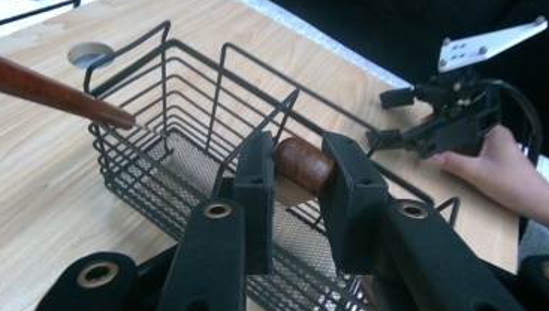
Locate a rounded brown wooden utensil handle with one point.

(305, 166)

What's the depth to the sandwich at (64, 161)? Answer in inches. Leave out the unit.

Not in view.

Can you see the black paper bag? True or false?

False.

